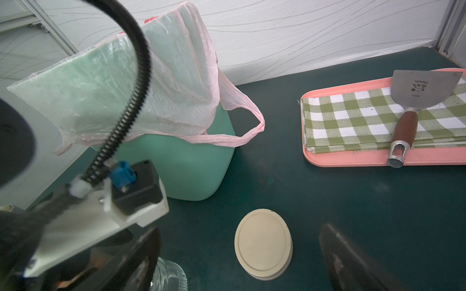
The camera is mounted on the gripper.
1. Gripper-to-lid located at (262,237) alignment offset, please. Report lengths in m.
To center the lid located at (262,237) on the tool axis, the gripper moves 0.033 meters to the right and 0.126 meters down.
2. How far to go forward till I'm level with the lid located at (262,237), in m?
In the gripper's forward direction, the gap from the tips to the lid located at (262,237) measures 0.087 meters.
